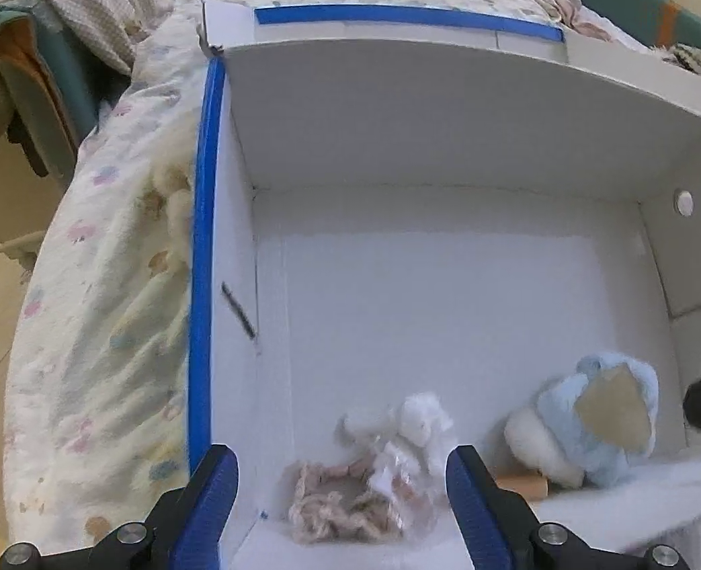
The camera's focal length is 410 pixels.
Work out which of the spot at pixel 404,40 and the spot at pixel 83,163 is closer to the camera.
Answer: The spot at pixel 404,40
What's the depth of the spot at pixel 263,352 in this frame, in cm?
Answer: 24.2 cm
What's the distance to the spot at pixel 27,107 from the camera position, in cm?
Answer: 34.6 cm
the depth at the spot at pixel 300,324, in cm?
Answer: 24.9 cm
How do the spot at pixel 15,310 and the spot at pixel 107,204 compare, which is closer to the camera?
Answer: The spot at pixel 107,204
How much distance lies between the spot at pixel 404,40 and the spot at pixel 15,310, point to point, in cm?
Answer: 111.9 cm
